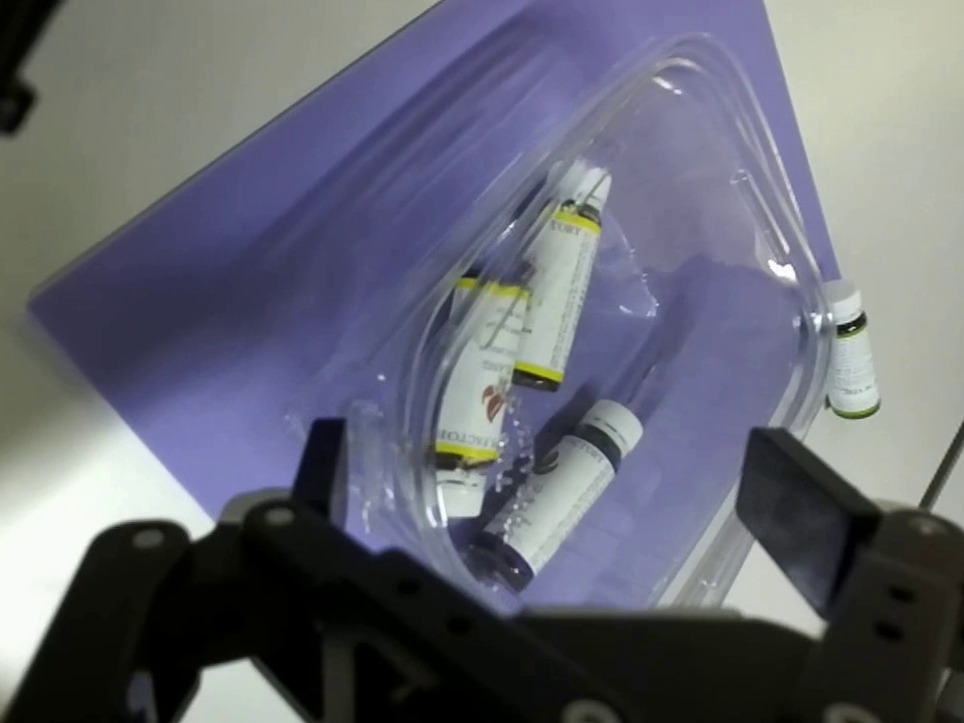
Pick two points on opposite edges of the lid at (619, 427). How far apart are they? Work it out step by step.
Physical size ~ 2.2 cm
Edges: (592, 406), (638, 441)
Apparent size = sqrt((638 - 592)**2 + (441 - 406)**2) = 58 px
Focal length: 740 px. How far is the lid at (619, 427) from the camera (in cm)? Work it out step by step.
Depth = focal length * physical size / apparent size = 740 * 2.2 / 58 = 28.1 cm
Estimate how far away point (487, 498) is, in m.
0.271
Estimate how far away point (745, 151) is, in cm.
33.5
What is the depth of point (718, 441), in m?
0.355
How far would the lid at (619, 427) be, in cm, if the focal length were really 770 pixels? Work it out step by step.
Depth = focal length * physical size / apparent size = 770 * 2.2 / 58 = 29.2 cm
